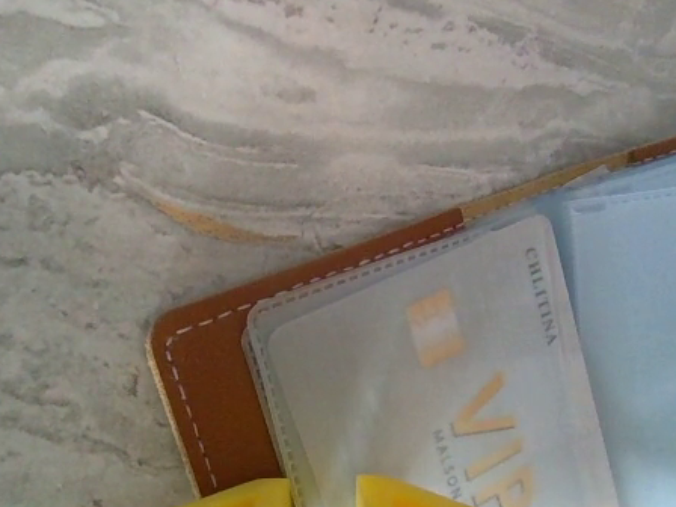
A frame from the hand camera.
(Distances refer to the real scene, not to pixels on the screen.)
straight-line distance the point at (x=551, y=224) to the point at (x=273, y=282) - 0.05 m
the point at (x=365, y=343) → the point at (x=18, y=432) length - 0.05 m
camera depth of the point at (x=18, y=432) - 0.07 m
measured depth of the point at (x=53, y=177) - 0.07 m
